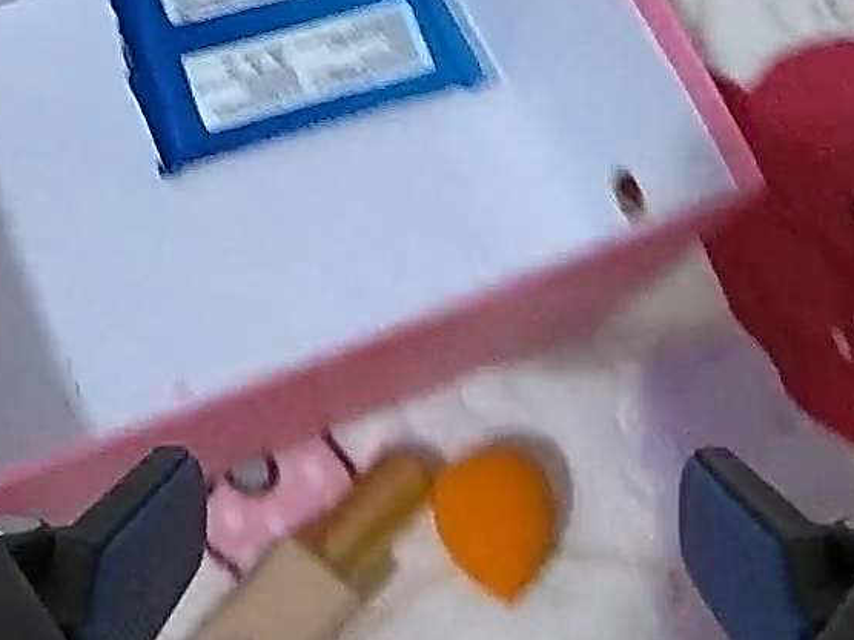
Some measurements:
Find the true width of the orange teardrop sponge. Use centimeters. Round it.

4 cm

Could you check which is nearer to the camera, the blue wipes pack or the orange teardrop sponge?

the orange teardrop sponge

